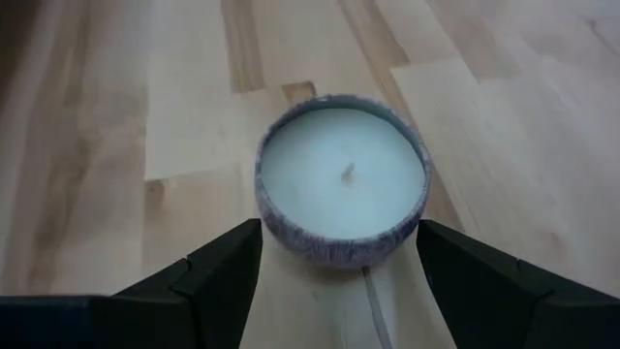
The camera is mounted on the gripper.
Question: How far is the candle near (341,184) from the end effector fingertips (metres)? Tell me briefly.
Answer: The gap from the gripper tips to the candle near (341,184) is around 0.018 meters.

